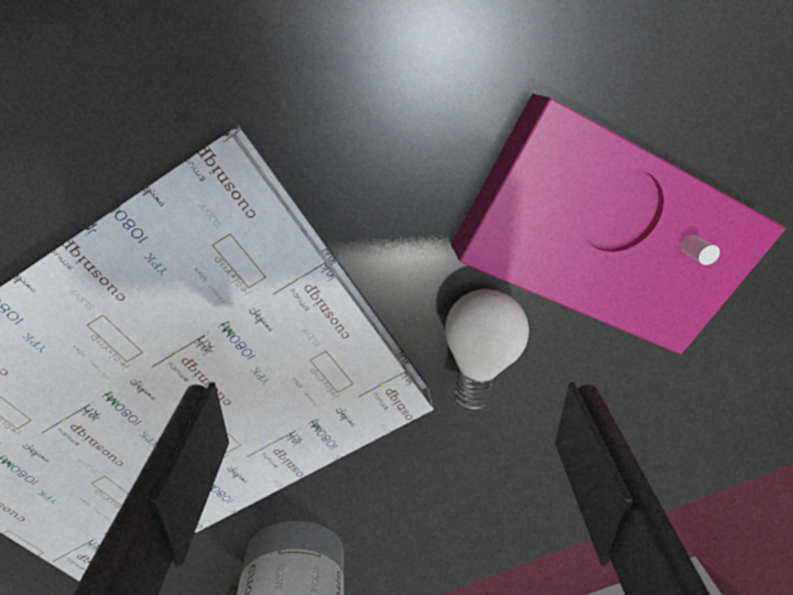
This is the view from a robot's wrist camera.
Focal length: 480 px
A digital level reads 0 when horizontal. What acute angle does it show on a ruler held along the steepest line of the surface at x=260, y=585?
90°.
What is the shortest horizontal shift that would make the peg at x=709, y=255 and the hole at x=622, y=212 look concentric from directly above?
2.9 cm.
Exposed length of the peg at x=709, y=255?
1.0 cm.
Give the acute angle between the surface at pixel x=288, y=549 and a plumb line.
1°.
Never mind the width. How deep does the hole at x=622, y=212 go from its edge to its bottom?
0.3 cm.
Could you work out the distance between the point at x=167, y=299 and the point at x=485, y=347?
10.7 cm.
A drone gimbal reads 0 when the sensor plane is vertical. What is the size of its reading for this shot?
62°.
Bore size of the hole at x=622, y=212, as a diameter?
2.8 cm.
